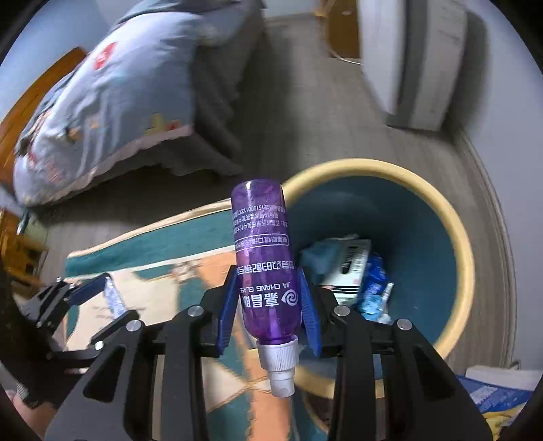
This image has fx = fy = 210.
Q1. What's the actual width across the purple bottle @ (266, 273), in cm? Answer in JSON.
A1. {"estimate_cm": 3.0}

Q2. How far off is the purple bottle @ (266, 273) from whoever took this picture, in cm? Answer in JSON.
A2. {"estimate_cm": 10.1}

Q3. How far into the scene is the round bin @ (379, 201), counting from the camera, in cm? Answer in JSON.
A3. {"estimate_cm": 25.5}

